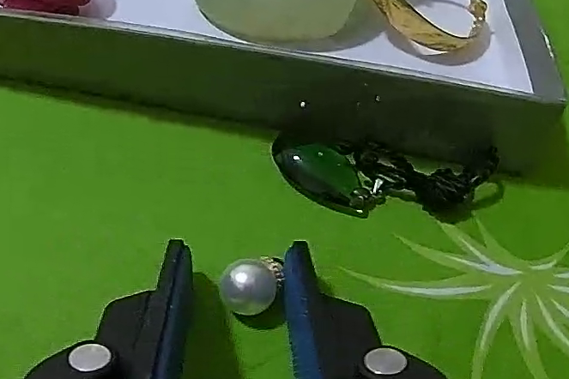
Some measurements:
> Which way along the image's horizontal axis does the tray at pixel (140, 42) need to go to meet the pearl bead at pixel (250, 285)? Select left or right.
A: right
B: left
A
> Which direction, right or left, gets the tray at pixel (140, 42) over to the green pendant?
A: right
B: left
A
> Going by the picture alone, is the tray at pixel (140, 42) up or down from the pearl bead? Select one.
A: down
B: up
B
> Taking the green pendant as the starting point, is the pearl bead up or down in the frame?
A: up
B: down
B
